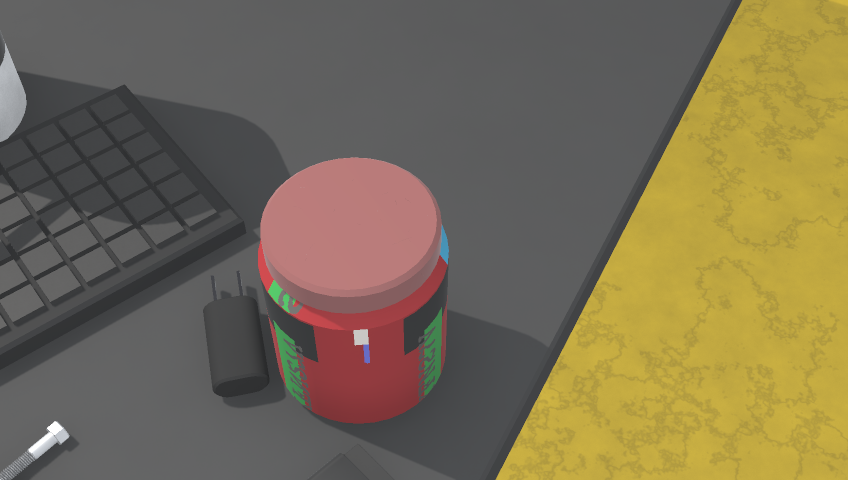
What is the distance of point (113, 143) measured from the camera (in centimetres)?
56.4

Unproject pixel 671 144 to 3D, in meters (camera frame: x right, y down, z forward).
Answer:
(0.398, -0.154, 1.677)

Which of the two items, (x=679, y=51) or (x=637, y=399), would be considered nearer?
(x=679, y=51)

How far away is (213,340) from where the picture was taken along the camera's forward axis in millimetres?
487

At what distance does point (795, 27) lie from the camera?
1.859 meters

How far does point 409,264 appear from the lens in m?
0.407

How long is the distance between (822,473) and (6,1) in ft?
3.614

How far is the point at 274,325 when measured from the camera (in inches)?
17.40

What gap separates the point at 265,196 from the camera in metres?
0.563

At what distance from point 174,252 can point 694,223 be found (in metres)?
1.180

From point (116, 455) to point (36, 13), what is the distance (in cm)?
32.6

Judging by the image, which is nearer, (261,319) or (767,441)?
(261,319)

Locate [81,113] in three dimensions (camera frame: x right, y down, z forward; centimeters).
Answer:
(-19.0, -7.0, 57.9)

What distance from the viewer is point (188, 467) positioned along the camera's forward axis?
46.3cm

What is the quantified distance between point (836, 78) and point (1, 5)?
1.482m

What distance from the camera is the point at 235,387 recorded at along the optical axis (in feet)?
1.569

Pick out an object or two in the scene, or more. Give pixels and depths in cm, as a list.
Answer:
- bolt (36,450): 46.0 cm
- charger (235,344): 48.4 cm

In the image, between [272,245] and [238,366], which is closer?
[272,245]
